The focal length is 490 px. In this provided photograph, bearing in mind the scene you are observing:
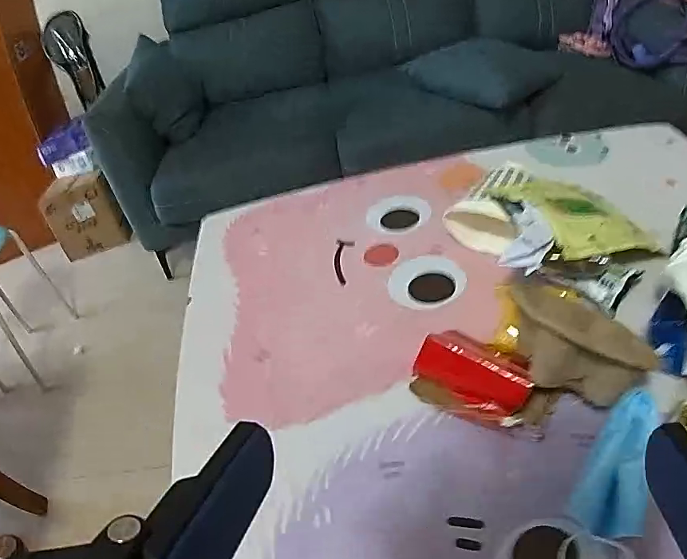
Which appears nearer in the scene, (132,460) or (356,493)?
(356,493)

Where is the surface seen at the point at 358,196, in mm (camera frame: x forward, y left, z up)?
(542, -15, 91)

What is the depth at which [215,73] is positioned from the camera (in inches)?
65.19

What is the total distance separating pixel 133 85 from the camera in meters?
1.325

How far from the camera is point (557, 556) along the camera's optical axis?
8.93 inches

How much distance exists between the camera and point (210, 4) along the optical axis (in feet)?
5.140

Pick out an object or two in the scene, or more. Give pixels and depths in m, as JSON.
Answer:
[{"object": "blue face mask", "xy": [615, 464], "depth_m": 0.218}, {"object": "dark blue sofa", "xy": [375, 73], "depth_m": 1.646}, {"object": "red box", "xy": [472, 371], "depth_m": 0.294}, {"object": "cardboard box", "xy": [84, 217], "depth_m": 1.774}, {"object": "brown paper bag", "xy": [582, 341], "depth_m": 0.251}, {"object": "cartoon-print table", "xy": [313, 473], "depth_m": 0.308}]

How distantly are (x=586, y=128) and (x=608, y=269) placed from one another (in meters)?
1.158

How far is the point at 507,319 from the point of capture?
0.356 metres

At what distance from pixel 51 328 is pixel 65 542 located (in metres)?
0.870

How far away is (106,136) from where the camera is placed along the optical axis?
1.253m

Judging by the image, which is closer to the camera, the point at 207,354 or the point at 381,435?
the point at 381,435

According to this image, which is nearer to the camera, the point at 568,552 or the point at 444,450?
the point at 568,552

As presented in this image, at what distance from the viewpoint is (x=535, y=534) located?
0.789 ft

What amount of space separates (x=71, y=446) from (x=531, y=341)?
1364 millimetres

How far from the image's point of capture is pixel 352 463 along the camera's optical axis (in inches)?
12.06

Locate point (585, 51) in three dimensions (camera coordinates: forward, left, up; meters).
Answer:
(1.505, -0.840, 0.855)

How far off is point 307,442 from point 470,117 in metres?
1.170
